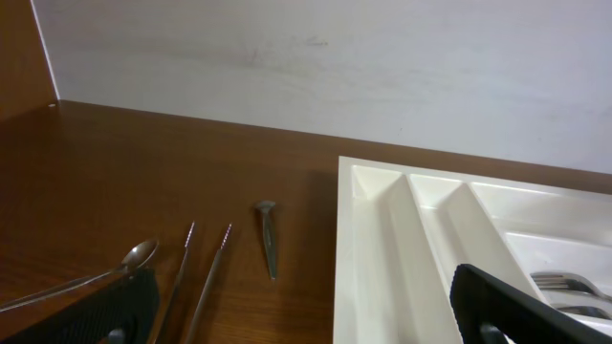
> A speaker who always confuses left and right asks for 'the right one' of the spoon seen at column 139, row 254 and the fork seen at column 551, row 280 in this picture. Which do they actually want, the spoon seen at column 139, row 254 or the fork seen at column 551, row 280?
the spoon
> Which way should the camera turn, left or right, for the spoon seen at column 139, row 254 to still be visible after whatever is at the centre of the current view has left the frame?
left
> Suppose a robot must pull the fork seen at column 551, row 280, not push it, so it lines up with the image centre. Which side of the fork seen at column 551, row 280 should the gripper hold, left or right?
left
